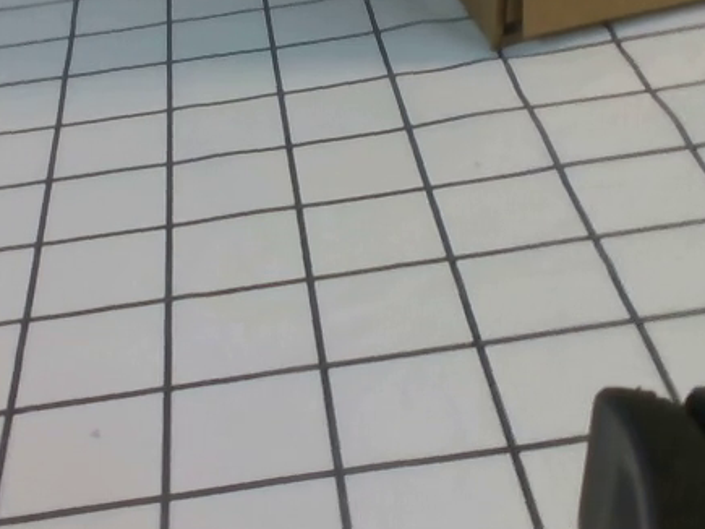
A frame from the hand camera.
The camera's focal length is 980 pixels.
**Pixel 323,416 vs pixel 237,268: is the first one nearer the camera? (yes/no)**
yes

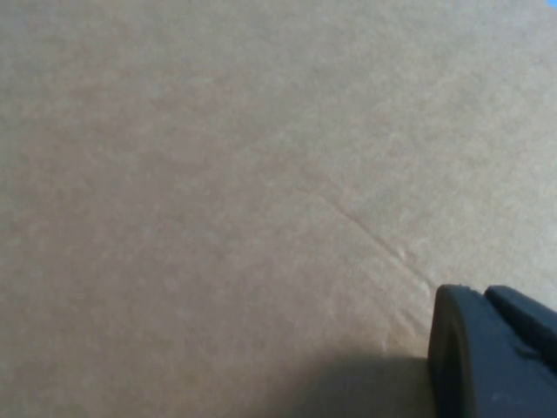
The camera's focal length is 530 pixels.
**Pixel 243,280 vs pixel 218,15: is the first one nearer the camera? (yes/no)**
yes

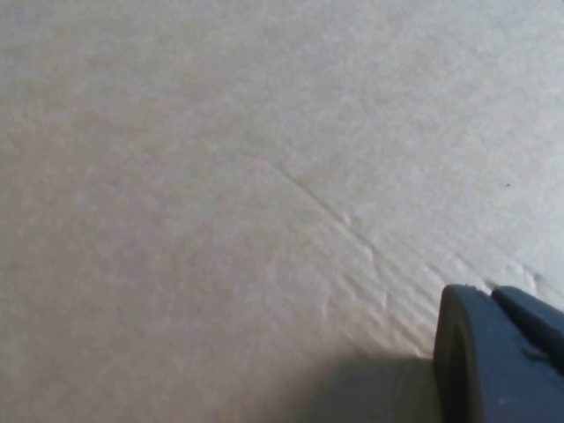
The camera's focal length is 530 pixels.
**Pixel 184,357 vs pixel 236,180: is the first one nearer the camera? (yes/no)**
yes

